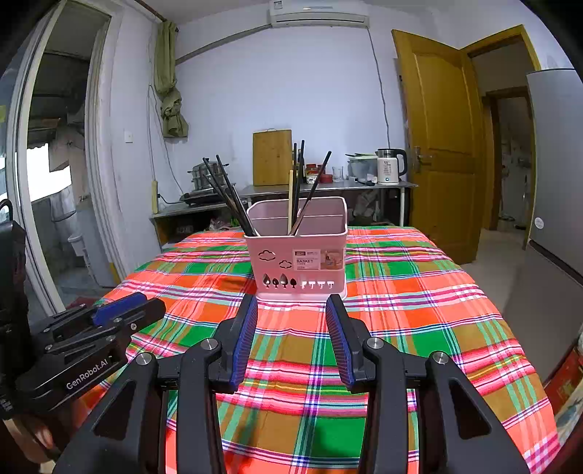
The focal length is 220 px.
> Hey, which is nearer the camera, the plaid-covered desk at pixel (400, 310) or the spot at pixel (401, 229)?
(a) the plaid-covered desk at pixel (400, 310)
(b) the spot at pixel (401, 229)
a
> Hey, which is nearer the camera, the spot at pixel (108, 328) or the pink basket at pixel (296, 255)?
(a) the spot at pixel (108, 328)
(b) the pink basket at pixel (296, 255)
a
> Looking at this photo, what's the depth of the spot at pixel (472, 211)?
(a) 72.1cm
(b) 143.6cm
b
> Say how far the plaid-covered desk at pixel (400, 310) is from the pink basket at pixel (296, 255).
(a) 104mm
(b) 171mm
b
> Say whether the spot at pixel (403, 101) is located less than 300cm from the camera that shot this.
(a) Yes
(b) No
a
